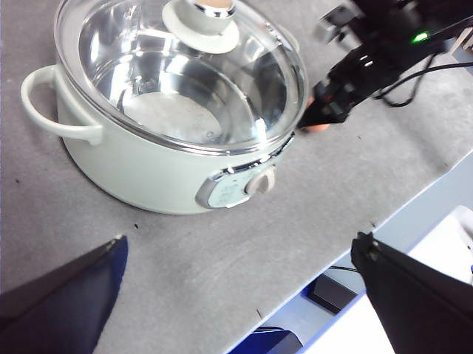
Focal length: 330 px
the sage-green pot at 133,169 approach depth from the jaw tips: 157 millimeters
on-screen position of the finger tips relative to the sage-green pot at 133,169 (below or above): below
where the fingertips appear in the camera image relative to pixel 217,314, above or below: above
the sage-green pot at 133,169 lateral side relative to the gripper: left
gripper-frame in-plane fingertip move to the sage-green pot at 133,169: left: 93 millimeters, down: 23 millimeters
